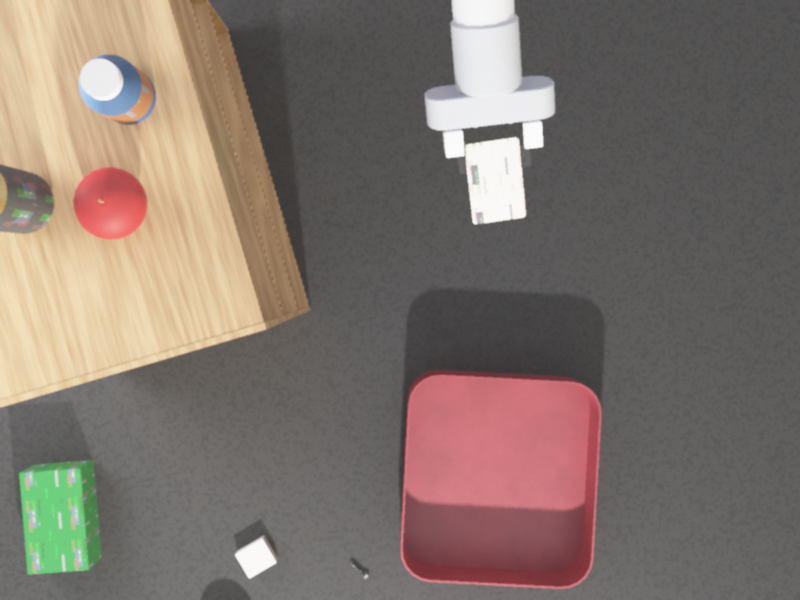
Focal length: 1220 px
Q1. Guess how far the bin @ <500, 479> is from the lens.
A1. 158 cm

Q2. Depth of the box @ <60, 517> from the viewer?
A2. 151 cm

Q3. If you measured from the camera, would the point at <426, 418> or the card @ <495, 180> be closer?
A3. the card @ <495, 180>

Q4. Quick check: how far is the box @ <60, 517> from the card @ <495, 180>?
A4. 71 cm

